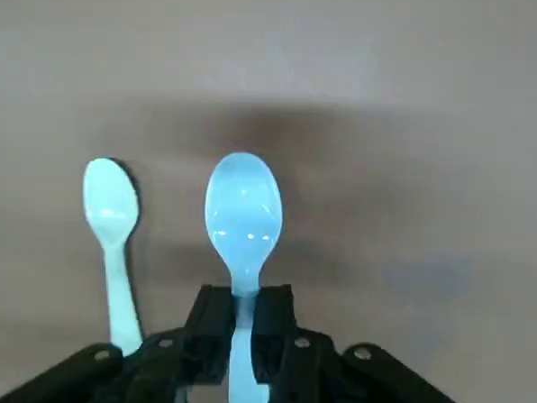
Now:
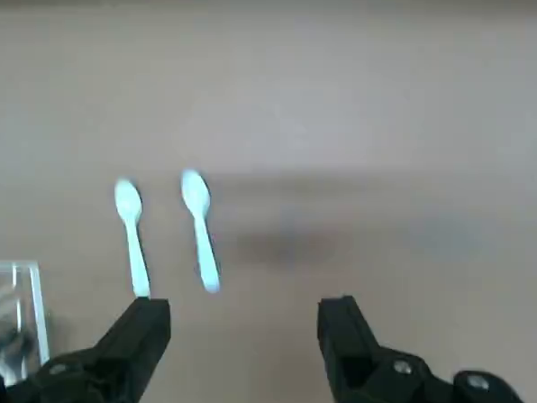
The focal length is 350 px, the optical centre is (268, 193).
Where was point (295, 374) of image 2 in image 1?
out of view
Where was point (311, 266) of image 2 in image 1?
[469, 366]
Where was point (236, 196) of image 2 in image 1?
[345, 218]
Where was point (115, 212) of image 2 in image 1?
[83, 218]
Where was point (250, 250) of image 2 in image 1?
[355, 324]
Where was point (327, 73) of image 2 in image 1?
out of view
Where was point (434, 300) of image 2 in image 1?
out of view
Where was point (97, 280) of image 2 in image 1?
[44, 341]
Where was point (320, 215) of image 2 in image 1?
[514, 276]
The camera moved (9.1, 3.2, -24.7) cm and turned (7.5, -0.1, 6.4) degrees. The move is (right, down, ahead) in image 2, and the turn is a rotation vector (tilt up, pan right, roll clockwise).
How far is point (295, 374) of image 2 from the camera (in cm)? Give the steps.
In image 1: out of view, so can't triangulate
Depth: about 47.7 cm
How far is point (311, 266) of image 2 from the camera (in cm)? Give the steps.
In image 1: (469, 366)
Lens distortion: small
With the camera's turn undone = (469, 366) rotated by (-7.5, 0.1, -6.4) degrees = (507, 401)
Parallax in x = 507 - 311 = 196 px
Pixels from centre = 507 - 268 = 239 px
Depth = (focal length * move right - pixels from centre * move ahead) / parallax = (350 * 9.1 - 239 * (-24.7)) / 196 = (3185 - (-5903.3)) / 196 = 9088.3 / 196 = 46.4 cm
